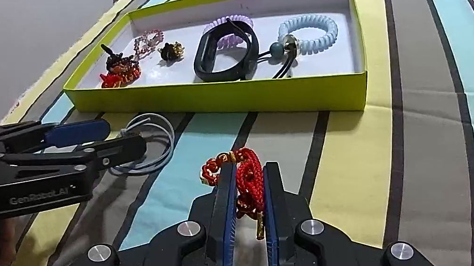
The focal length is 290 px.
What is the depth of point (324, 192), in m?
0.154
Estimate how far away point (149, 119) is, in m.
0.236
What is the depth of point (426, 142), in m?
0.155
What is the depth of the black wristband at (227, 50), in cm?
25.7
